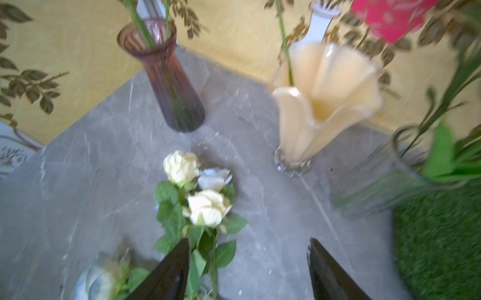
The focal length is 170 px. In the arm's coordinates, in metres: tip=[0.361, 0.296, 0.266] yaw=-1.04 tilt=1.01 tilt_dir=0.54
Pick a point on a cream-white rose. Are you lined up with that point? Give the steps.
Cream-white rose: pixel (181, 164)
Going straight down, the gripper lands at: (249, 256)
Error right in the picture: about -0.126 m
Error up in the picture: about 0.137 m
Picture right, in the arm's axes = (cos(yaw), sin(yaw)) = (cos(-1.04), sin(-1.04)) = (0.506, -0.862)
Picture up, in the arm's axes = (-sin(yaw), cos(yaw)) = (0.862, 0.506)
Move = error right * picture right + error up * picture up = -0.126 * (0.506, -0.862) + 0.137 * (0.862, 0.506) = (0.054, 0.178) m
Target = tip + move = (0.361, 0.296) + (0.054, 0.178) = (0.415, 0.474) m
Distance to move = sqrt(0.054^2 + 0.178^2) = 0.186 m
Lined up (within 0.02 m)? 0.186 >= 0.02, so no
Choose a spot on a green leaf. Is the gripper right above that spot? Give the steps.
Green leaf: pixel (226, 249)
Going straight down, the gripper lands at: (249, 256)
Error right in the picture: about -0.043 m
Error up in the picture: about 0.010 m
Picture right, in the arm's axes = (cos(yaw), sin(yaw)) = (cos(-1.04), sin(-1.04)) = (0.506, -0.862)
Picture up, in the arm's axes = (-sin(yaw), cos(yaw)) = (0.862, 0.506)
Move = error right * picture right + error up * picture up = -0.043 * (0.506, -0.862) + 0.010 * (0.862, 0.506) = (-0.013, 0.042) m
Target = tip + move = (0.361, 0.296) + (-0.013, 0.042) = (0.348, 0.338) m
Distance to move = sqrt((-0.013)^2 + 0.042^2) = 0.044 m
Lined up (within 0.02 m)? 0.044 >= 0.02, so no
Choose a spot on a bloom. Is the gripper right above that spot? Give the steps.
Bloom: pixel (214, 178)
Going straight down, the gripper lands at: (249, 256)
Error right in the picture: about -0.066 m
Error up in the picture: about 0.120 m
Picture right, in the arm's axes = (cos(yaw), sin(yaw)) = (cos(-1.04), sin(-1.04)) = (0.506, -0.862)
Picture up, in the arm's axes = (-sin(yaw), cos(yaw)) = (0.862, 0.506)
Move = error right * picture right + error up * picture up = -0.066 * (0.506, -0.862) + 0.120 * (0.862, 0.506) = (0.070, 0.118) m
Target = tip + move = (0.361, 0.296) + (0.070, 0.118) = (0.431, 0.414) m
Distance to move = sqrt(0.070^2 + 0.118^2) = 0.137 m
Lined up (within 0.02 m)? 0.137 >= 0.02, so no
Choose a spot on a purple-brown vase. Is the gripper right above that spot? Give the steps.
Purple-brown vase: pixel (177, 98)
Going straight down, the gripper lands at: (249, 256)
Error right in the picture: about -0.153 m
Error up in the picture: about 0.273 m
Picture right, in the arm's axes = (cos(yaw), sin(yaw)) = (cos(-1.04), sin(-1.04)) = (0.506, -0.862)
Picture up, in the arm's axes = (-sin(yaw), cos(yaw)) = (0.862, 0.506)
Move = error right * picture right + error up * picture up = -0.153 * (0.506, -0.862) + 0.273 * (0.862, 0.506) = (0.158, 0.270) m
Target = tip + move = (0.361, 0.296) + (0.158, 0.270) = (0.519, 0.566) m
Distance to move = sqrt(0.158^2 + 0.270^2) = 0.313 m
Lined up (within 0.02 m)? 0.313 >= 0.02, so no
